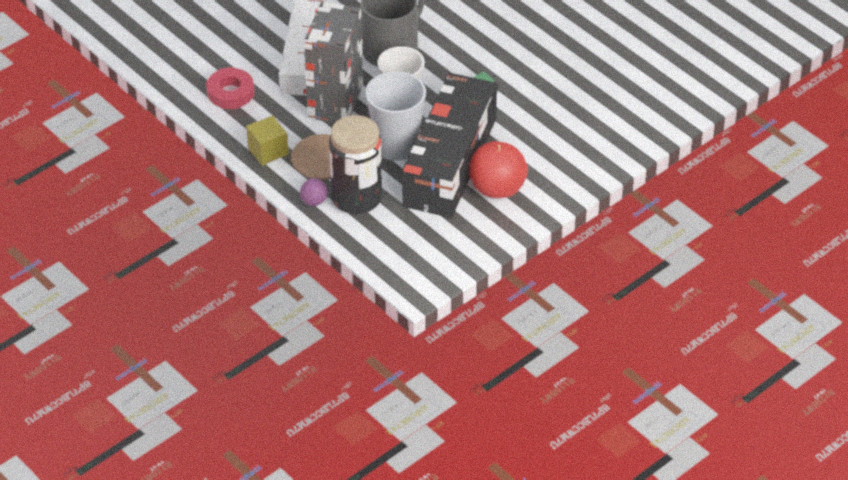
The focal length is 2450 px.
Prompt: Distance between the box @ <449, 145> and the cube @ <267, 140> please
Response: 0.27 m

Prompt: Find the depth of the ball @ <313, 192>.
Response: 3.48 m, roughly.

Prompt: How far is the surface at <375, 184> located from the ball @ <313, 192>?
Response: It's about 0.09 m.

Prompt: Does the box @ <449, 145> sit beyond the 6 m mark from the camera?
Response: no

